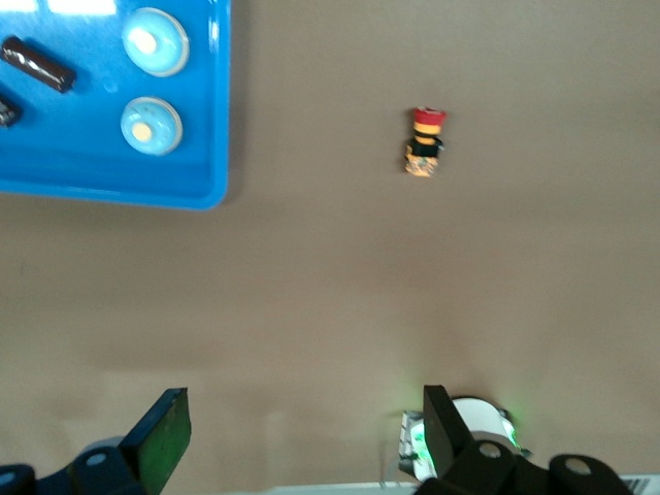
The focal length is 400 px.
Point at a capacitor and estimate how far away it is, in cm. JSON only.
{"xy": [38, 64], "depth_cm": 42.2}
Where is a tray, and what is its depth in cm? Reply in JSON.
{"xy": [220, 113], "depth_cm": 44.7}
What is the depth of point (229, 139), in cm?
49.1
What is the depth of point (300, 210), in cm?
53.7
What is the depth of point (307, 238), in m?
0.556
